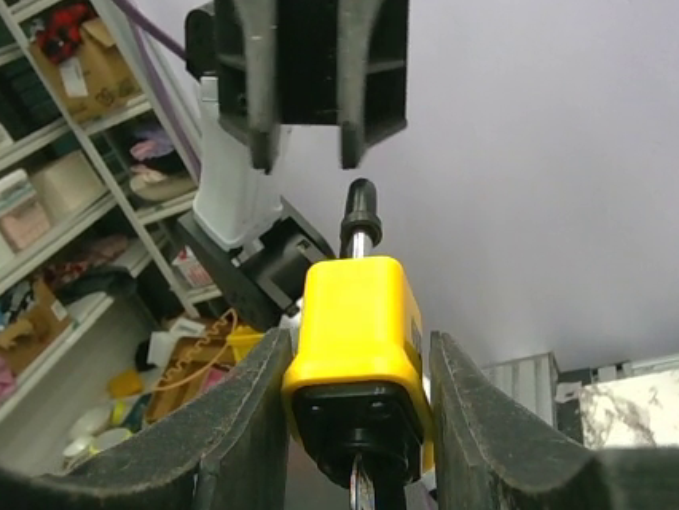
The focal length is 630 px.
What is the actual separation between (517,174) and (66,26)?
1.915 meters

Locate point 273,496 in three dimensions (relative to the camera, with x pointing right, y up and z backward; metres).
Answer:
(-0.012, -0.044, -0.113)

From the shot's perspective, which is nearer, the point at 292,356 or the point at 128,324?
the point at 292,356

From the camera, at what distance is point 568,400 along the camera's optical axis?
2.367ft

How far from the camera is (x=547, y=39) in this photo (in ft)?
1.983

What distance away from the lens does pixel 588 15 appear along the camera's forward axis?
0.583 metres

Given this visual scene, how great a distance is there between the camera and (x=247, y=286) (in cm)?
54.4

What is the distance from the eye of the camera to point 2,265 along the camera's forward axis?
215.0 cm

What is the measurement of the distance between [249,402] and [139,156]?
98.93 inches

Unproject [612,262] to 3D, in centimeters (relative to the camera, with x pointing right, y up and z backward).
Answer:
(32.0, -0.8, -70.7)

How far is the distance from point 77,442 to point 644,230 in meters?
2.265

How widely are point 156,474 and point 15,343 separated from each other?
225.6 centimetres

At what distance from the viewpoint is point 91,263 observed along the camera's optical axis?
8.946ft

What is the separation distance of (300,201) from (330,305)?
0.666 m

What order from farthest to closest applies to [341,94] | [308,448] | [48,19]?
[48,19], [341,94], [308,448]

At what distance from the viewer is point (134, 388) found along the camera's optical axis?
2.749 m

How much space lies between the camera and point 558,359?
796 millimetres

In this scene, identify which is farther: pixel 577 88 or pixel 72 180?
pixel 72 180

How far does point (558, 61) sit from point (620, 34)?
0.062 m

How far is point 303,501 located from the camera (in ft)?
2.526

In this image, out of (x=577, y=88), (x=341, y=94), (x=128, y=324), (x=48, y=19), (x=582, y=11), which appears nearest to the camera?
(x=341, y=94)

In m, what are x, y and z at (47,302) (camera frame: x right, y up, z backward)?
(-1.011, -0.164, -2.252)
